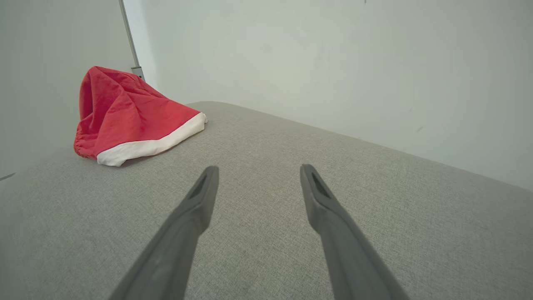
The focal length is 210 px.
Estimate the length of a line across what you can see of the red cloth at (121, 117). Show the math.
Actual size ≈ 17.7 cm
Endpoints: (79, 109), (176, 129)
Size in the image = √((176 - 79)² + (129 - 109)²) = 99 px
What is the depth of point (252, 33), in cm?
61.4
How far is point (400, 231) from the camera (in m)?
0.199
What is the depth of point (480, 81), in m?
0.378
